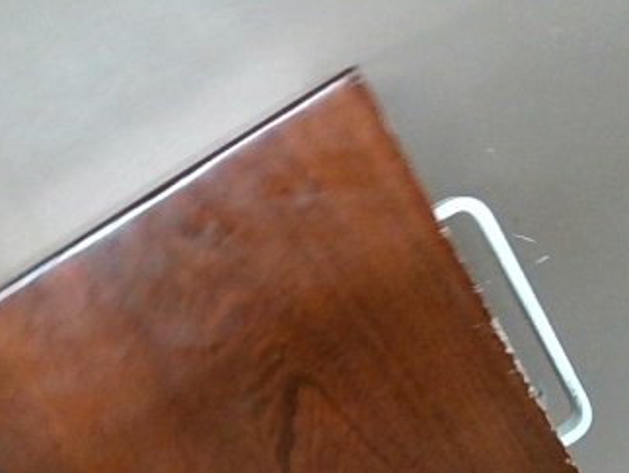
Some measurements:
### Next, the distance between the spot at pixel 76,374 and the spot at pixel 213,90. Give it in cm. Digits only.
26.3

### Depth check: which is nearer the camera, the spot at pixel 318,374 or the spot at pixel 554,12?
spot at pixel 318,374

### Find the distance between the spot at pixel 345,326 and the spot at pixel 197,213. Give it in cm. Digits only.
9.1

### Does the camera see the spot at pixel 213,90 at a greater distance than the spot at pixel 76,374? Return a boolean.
true

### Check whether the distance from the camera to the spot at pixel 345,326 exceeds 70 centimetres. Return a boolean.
false

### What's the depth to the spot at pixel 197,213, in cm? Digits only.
35.6

